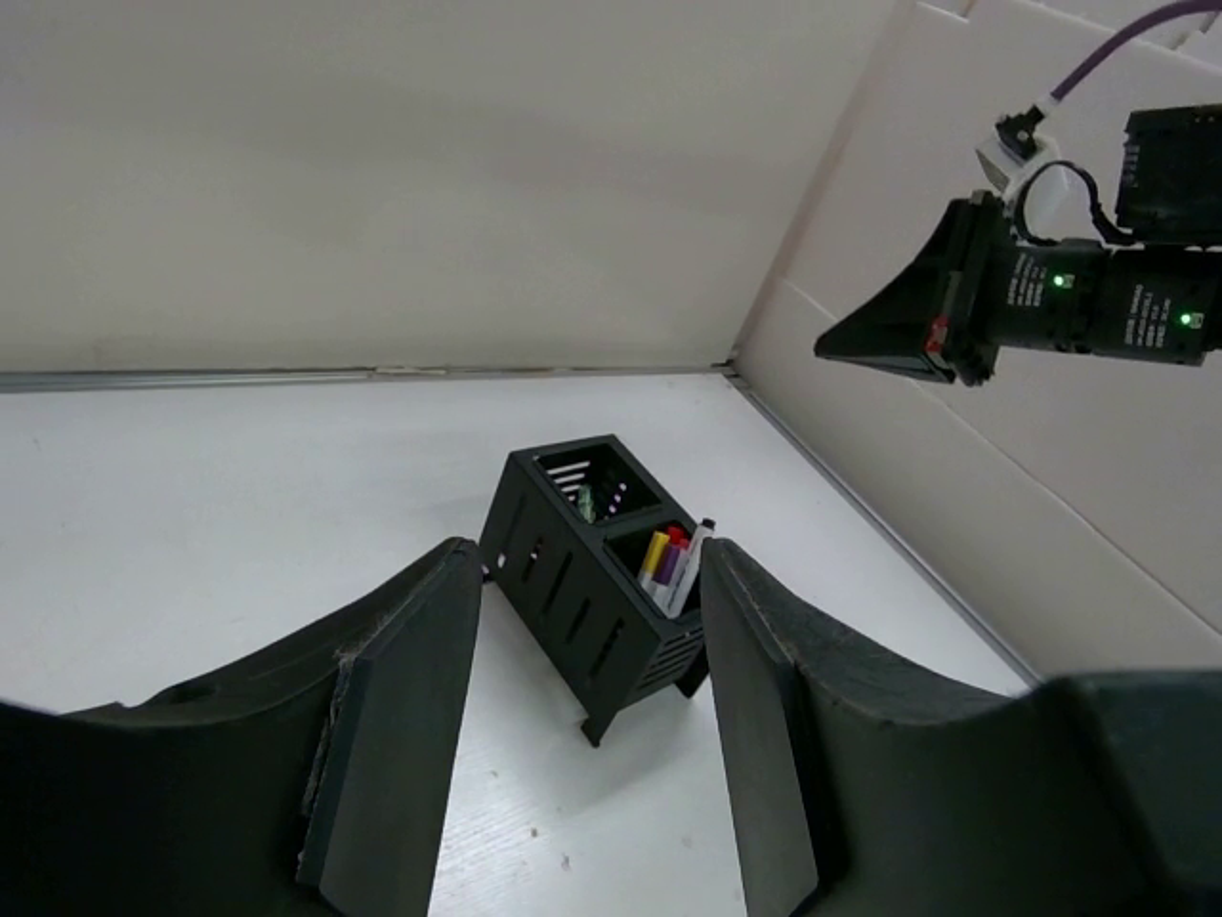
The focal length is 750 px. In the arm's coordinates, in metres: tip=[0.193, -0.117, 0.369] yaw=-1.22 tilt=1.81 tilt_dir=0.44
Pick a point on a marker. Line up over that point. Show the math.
Marker: pixel (684, 591)
Where the gripper would land: below the picture
Offset right in the picture ≈ 0.149 m
Offset up in the picture ≈ 0.274 m
Picture right, in the arm's axes = (cos(yaw), sin(yaw)) = (cos(-1.22), sin(-1.22)) = (0.344, -0.939)
Picture up, in the arm's axes = (-sin(yaw), cos(yaw)) = (0.939, 0.344)
Move = offset right × picture right + offset up × picture up = 0.149 × (0.344, -0.939) + 0.274 × (0.939, 0.344) = (0.309, -0.046) m
New position = tip + move = (0.193, -0.117) + (0.309, -0.046) = (0.502, -0.163) m
Distance to move = √(0.309² + (-0.046)²) = 0.312 m
Lined up to begin with (within 0.02 m)? 0.312 ≥ 0.02, so no
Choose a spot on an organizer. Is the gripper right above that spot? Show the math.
Organizer: pixel (562, 568)
Where the gripper would land: below the picture
Offset right in the picture ≈ 0.060 m
Offset up in the picture ≈ 0.280 m
Picture right, in the arm's axes = (cos(yaw), sin(yaw)) = (cos(-1.22), sin(-1.22)) = (0.344, -0.939)
Picture up, in the arm's axes = (-sin(yaw), cos(yaw)) = (0.939, 0.344)
Move = offset right × picture right + offset up × picture up = 0.060 × (0.344, -0.939) + 0.280 × (0.939, 0.344) = (0.284, 0.040) m
New position = tip + move = (0.193, -0.117) + (0.284, 0.040) = (0.477, -0.077) m
Distance to move = √(0.284² + 0.040²) = 0.287 m
Lined up (within 0.02 m)? 0.287 ≥ 0.02, so no
